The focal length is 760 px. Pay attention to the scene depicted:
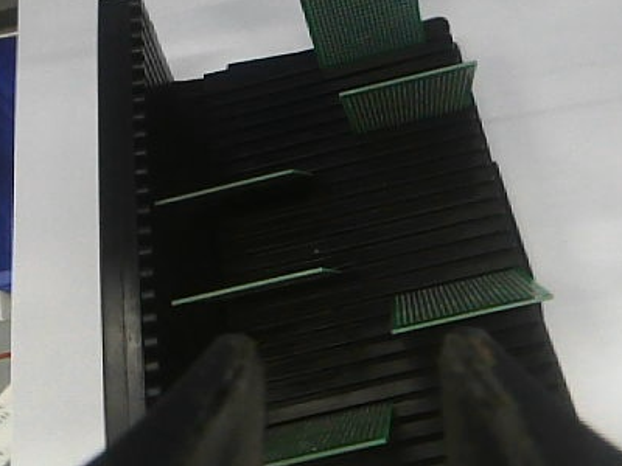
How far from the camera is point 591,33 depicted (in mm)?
444

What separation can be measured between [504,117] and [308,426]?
8.20 inches

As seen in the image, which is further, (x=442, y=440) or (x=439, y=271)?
(x=439, y=271)

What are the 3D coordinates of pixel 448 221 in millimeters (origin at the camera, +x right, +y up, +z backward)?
(66, 6, -365)

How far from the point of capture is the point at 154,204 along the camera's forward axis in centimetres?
31.9

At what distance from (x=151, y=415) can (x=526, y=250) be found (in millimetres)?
321

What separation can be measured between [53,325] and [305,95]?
17.5 cm

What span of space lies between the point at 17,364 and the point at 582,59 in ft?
1.142

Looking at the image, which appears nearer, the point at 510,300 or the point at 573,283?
the point at 510,300

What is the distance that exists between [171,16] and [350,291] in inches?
8.96

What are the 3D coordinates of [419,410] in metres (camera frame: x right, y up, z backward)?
(0.047, -0.077, -0.333)

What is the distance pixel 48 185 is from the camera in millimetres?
429

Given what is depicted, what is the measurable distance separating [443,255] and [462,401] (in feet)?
0.841

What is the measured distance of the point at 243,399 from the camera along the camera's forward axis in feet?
0.353

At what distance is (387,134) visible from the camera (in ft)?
1.280

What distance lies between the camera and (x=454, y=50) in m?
0.405

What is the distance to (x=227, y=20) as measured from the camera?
472 mm

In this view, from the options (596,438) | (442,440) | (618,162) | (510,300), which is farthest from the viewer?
(618,162)

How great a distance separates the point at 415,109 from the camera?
0.374 m

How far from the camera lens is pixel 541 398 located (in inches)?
3.73

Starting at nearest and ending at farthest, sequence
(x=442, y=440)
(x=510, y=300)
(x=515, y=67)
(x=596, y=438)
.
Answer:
(x=596, y=438), (x=510, y=300), (x=442, y=440), (x=515, y=67)

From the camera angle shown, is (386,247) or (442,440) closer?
(442,440)

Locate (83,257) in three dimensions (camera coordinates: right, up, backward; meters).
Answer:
(-0.120, -0.012, -0.409)
